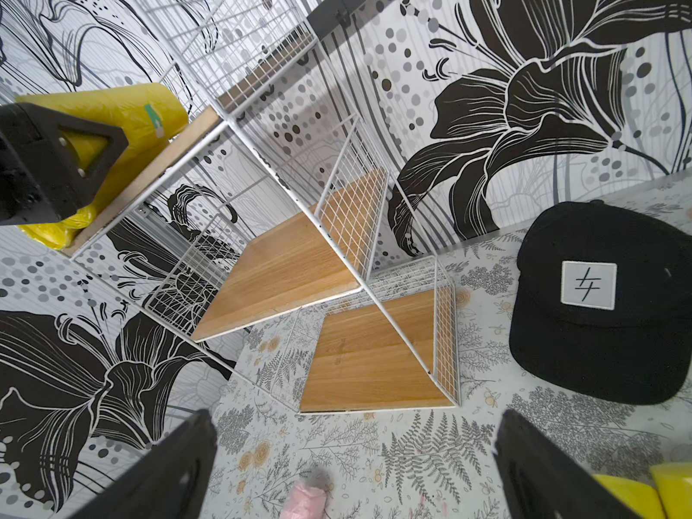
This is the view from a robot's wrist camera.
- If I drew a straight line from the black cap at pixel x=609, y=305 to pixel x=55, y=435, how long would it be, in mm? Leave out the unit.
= 876
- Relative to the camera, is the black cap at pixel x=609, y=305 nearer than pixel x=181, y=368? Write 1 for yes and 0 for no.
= 1
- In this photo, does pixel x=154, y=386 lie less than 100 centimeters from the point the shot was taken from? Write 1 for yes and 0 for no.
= 1
